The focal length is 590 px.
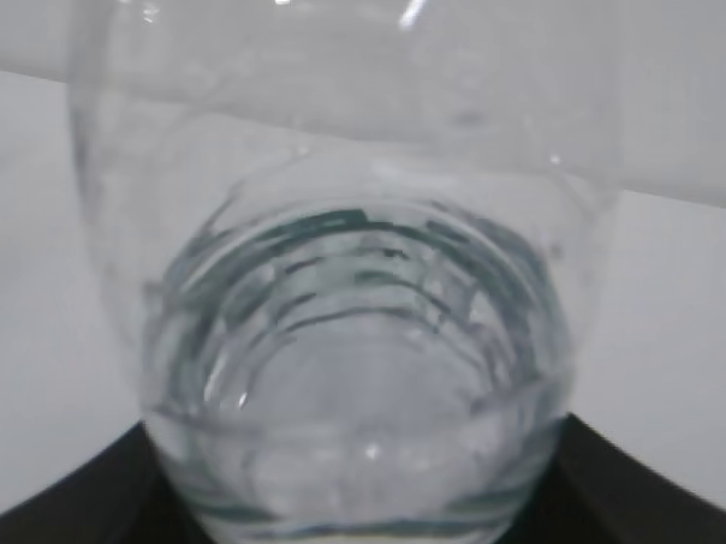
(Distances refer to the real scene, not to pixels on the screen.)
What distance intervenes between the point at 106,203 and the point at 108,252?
5.0cm

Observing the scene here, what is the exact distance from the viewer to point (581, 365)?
27.7cm

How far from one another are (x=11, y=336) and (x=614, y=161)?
0.39m

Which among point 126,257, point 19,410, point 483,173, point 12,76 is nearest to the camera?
point 19,410

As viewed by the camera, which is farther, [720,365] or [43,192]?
[43,192]

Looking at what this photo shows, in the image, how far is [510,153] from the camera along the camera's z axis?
1.367ft

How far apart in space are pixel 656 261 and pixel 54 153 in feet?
1.38

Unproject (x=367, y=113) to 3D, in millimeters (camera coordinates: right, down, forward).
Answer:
(3, -119, 439)

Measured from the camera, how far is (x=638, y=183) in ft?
1.40

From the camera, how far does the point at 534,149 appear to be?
0.42 m

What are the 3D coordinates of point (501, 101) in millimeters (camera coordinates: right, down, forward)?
(98, -120, 414)

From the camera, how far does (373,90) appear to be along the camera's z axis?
1.419ft

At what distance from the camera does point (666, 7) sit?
357 mm

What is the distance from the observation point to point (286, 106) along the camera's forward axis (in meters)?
0.45

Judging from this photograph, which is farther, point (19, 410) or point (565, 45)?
point (565, 45)

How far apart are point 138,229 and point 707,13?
35.9 cm

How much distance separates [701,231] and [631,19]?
0.456 feet

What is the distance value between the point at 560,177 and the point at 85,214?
0.32m

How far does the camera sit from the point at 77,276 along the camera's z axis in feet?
1.06

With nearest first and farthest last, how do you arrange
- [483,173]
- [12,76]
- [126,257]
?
1. [126,257]
2. [483,173]
3. [12,76]

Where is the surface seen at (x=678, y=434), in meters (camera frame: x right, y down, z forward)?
(0.128, 0.066, 0.245)

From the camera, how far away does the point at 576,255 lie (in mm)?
348

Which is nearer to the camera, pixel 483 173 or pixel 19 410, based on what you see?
pixel 19 410
